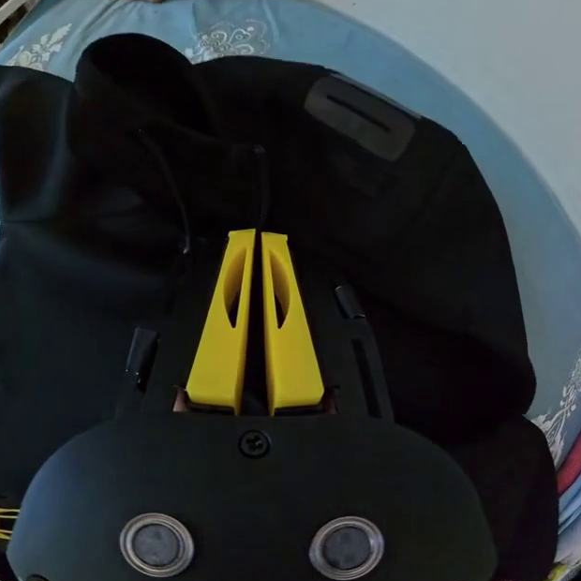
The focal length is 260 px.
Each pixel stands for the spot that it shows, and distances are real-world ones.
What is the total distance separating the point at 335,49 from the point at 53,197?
1.177 feet

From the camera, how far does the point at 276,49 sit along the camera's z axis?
225 millimetres

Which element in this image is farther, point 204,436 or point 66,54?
point 66,54

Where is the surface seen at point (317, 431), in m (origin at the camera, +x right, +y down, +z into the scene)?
(0.006, 0.030, 0.053)

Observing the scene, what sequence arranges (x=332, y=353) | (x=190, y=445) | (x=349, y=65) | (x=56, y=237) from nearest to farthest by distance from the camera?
(x=190, y=445)
(x=332, y=353)
(x=56, y=237)
(x=349, y=65)

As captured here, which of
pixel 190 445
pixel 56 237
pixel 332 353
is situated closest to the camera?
pixel 190 445

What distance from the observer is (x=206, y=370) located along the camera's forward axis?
0.067 meters

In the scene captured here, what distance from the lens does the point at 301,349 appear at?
7.5 cm

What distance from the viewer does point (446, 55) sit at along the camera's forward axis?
220mm

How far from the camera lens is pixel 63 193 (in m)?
0.172

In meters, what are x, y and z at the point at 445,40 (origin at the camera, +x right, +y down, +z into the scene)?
(0.214, -0.296, 0.202)

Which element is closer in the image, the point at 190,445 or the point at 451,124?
the point at 190,445

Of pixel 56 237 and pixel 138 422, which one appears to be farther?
pixel 56 237

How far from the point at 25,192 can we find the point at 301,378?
301mm

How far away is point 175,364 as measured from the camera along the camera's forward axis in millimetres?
66

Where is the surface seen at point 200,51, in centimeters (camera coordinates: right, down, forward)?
(-10.1, -27.9, 21.4)

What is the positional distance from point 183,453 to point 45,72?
45.9cm

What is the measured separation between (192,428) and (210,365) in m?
0.020

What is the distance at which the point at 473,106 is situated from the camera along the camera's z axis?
0.801ft

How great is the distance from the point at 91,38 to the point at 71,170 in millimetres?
271

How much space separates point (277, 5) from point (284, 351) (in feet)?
1.408

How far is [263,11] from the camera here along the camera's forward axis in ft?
0.724

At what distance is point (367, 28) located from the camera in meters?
0.236
